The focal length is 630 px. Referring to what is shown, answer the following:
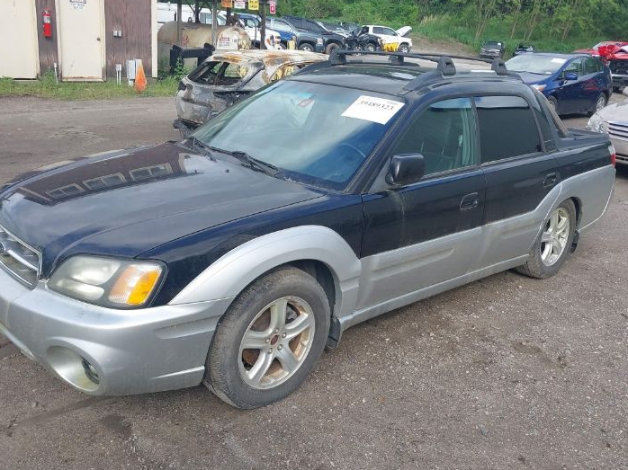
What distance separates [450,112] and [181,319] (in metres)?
2.29

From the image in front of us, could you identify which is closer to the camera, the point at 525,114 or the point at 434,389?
the point at 434,389

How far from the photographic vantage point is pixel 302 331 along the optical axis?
130 inches

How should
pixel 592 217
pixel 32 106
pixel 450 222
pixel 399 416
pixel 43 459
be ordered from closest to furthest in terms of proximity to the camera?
pixel 43 459 < pixel 399 416 < pixel 450 222 < pixel 592 217 < pixel 32 106

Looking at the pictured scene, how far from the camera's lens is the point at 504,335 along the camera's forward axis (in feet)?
13.9

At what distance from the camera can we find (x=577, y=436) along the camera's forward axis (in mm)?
3219

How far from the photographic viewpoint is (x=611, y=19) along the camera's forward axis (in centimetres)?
4750

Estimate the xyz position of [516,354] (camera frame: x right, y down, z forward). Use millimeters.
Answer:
(1272, 751, 4005)

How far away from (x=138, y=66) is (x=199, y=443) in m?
14.5

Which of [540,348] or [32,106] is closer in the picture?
[540,348]

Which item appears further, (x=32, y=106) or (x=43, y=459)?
(x=32, y=106)

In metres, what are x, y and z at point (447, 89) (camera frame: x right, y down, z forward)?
(0.86, -0.93, 4.07)

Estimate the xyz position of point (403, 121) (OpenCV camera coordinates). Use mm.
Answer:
(526, -666, 3732)

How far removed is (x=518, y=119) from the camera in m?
4.61

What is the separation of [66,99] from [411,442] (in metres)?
12.5

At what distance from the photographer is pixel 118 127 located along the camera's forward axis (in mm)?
10821

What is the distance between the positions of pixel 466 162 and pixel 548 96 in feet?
32.3

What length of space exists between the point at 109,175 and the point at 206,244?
1032mm

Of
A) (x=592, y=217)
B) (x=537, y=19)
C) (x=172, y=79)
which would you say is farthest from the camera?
(x=537, y=19)

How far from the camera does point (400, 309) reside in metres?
4.46

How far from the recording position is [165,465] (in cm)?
278

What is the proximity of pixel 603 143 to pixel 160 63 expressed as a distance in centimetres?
1575

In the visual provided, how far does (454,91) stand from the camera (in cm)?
411
